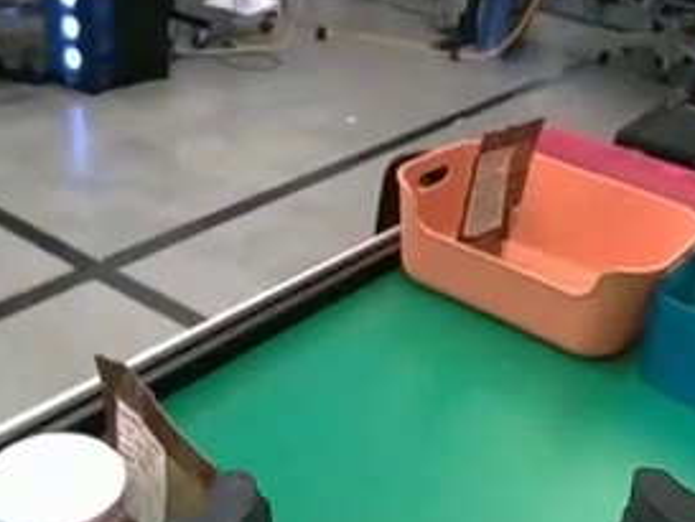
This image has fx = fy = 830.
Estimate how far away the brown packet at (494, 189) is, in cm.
60.5
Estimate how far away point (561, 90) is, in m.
4.493
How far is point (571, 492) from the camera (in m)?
0.470
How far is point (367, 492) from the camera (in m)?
0.446
